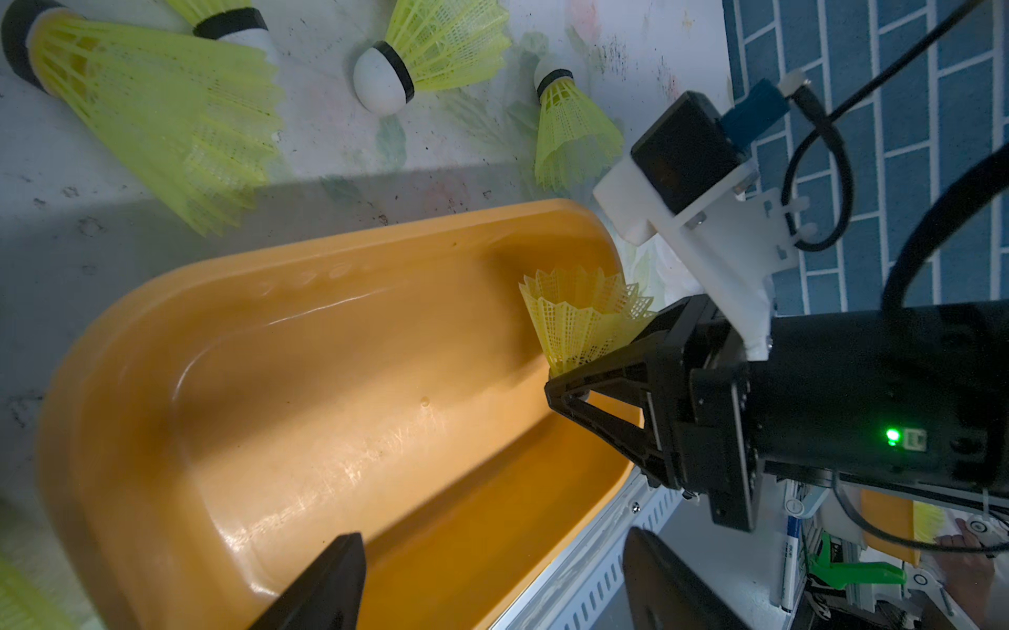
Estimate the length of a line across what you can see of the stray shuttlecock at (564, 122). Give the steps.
Real size ≈ 4.8 cm
Edge pixels: (539, 122), (612, 122)
Size in the image = 612 − 539 = 73 px
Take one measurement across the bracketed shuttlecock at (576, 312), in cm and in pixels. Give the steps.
Real size ≈ 6.1 cm
Edge pixels: (534, 327), (638, 291)
Size in the image = √((638 − 534)² + (327 − 291)²) = 110 px
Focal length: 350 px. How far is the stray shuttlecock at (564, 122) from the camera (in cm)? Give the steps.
Distance from the camera = focal length × real size ÷ size in the image = 350 × 4.8 ÷ 73 = 23.0 cm
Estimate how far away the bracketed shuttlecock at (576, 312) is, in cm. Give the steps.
Distance from the camera = focal length × real size ÷ size in the image = 350 × 6.1 ÷ 110 = 19.4 cm
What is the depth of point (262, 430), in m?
0.16
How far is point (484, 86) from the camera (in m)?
0.23
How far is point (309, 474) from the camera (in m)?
0.17
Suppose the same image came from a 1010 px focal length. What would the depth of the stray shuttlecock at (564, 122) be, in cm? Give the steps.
Distance from the camera = focal length × real size ÷ size in the image = 1010 × 4.8 ÷ 73 = 66.4 cm
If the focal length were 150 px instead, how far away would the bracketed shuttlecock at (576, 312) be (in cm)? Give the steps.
Distance from the camera = focal length × real size ÷ size in the image = 150 × 6.1 ÷ 110 = 8.3 cm
